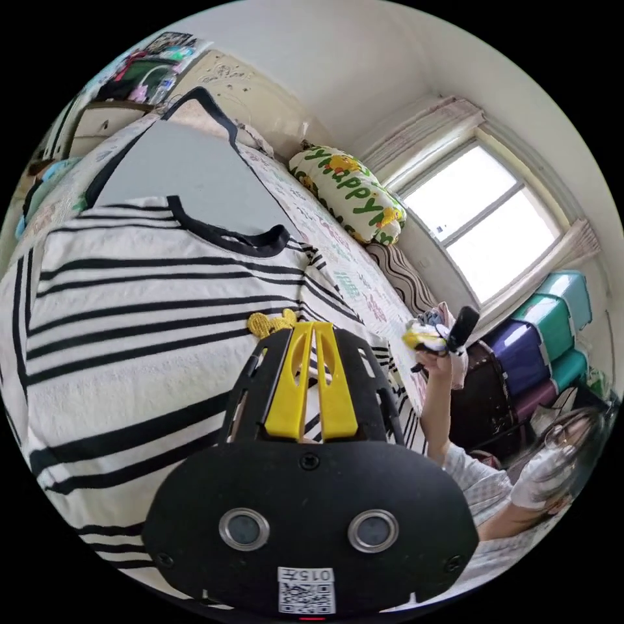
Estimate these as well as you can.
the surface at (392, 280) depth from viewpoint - 1306mm.
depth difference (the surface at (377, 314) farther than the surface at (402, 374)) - 117mm.
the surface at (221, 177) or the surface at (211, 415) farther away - The surface at (221, 177).
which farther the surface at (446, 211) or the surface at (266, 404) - The surface at (446, 211).
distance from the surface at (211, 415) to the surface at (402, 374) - 487mm.
